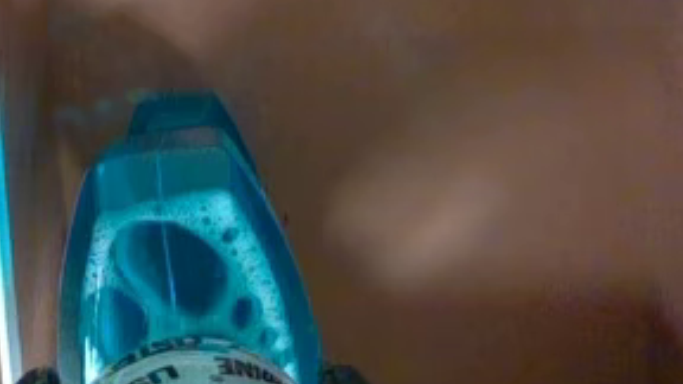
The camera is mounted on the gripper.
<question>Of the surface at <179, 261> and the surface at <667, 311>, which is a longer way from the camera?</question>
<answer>The surface at <667, 311></answer>
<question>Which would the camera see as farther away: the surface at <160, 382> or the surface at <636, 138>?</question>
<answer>The surface at <636, 138></answer>
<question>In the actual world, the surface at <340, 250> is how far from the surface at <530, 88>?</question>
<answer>0.078 metres</answer>
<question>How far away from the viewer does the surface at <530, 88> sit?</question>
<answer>0.255 metres</answer>
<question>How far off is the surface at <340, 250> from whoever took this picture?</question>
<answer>0.251 metres</answer>
